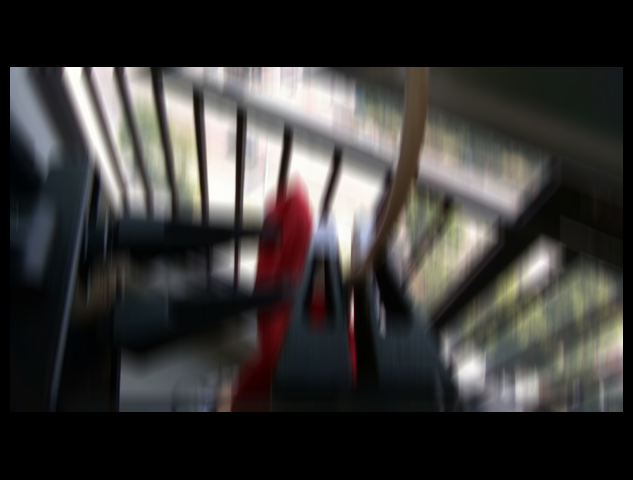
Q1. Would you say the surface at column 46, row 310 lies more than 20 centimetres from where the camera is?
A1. No.

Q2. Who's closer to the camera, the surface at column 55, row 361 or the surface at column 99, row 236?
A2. The surface at column 55, row 361.

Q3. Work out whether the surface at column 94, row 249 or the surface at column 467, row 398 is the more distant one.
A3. The surface at column 467, row 398.

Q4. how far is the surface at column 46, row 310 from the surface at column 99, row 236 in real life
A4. About 3.7 centimetres.

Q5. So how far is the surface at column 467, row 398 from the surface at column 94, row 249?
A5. About 141.9 centimetres.

